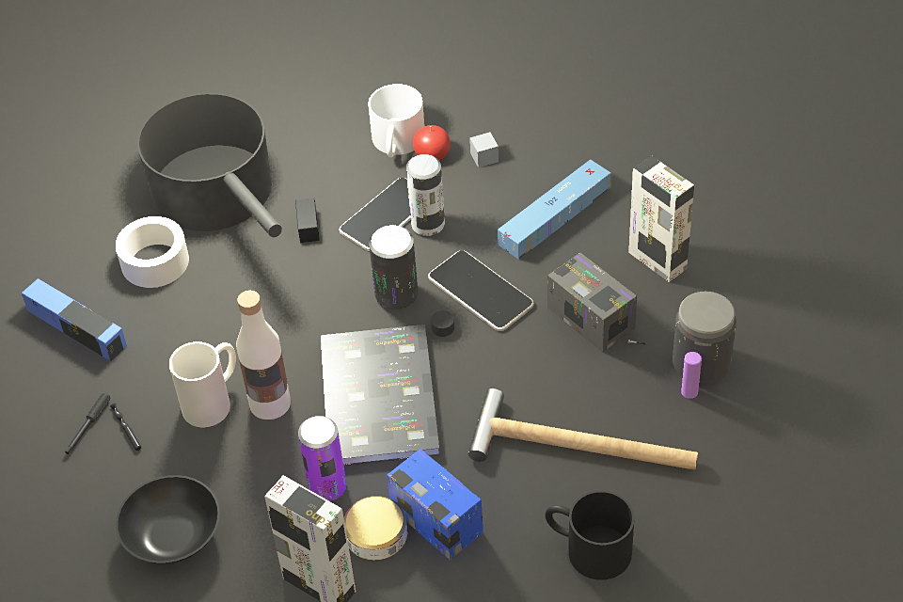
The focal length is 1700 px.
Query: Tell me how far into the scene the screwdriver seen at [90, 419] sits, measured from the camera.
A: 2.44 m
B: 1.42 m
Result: A
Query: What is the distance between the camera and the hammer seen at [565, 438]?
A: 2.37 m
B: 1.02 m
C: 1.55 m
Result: A
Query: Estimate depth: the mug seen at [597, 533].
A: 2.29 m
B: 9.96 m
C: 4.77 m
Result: A
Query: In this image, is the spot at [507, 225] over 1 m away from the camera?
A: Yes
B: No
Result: A
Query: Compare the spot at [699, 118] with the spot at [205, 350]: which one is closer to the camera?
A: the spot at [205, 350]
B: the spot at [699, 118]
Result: A
